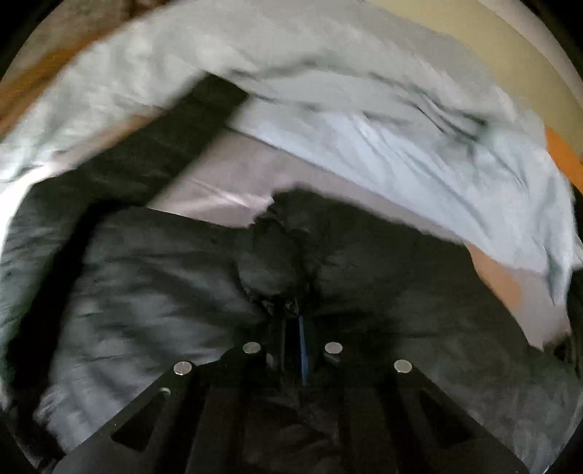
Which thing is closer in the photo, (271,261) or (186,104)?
(271,261)

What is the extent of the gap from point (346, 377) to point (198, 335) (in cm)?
8.4

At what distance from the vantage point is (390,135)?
0.234 meters

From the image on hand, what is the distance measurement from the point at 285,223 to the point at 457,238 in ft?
0.697

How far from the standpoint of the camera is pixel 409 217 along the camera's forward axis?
224 mm

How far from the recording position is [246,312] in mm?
123

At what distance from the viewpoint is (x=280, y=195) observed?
6.53 inches

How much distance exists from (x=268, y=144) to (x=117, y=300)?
0.237 meters

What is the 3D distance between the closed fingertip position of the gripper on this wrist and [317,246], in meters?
0.042

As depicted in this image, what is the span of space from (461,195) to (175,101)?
39.1 cm

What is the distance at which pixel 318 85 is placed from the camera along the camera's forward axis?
0.891 feet

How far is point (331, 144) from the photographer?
252mm

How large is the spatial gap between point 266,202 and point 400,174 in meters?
0.156

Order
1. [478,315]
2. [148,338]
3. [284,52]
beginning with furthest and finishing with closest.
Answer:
[284,52], [478,315], [148,338]

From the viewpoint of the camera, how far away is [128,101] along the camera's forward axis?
0.244 metres

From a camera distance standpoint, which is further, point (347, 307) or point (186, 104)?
point (186, 104)

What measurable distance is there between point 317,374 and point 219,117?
0.936ft

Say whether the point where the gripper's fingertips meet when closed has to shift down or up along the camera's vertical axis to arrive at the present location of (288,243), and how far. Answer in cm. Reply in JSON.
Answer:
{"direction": "up", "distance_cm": 3.9}

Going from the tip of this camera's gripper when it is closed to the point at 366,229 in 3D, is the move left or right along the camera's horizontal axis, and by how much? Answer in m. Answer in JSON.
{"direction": "right", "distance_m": 0.051}

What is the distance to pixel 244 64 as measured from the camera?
25.4cm

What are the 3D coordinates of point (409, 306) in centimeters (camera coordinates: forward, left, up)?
(13.3, -7.7, -4.0)

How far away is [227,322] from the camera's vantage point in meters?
0.117

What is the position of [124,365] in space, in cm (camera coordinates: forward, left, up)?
(9.2, 10.1, -7.1)

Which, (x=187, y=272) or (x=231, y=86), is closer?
(x=187, y=272)

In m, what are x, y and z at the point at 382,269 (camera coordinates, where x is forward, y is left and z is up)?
(0.142, -0.059, -0.016)

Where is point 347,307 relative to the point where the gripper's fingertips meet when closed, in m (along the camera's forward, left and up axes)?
(0.003, -0.031, 0.000)

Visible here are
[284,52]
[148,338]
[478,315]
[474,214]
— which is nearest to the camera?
[148,338]
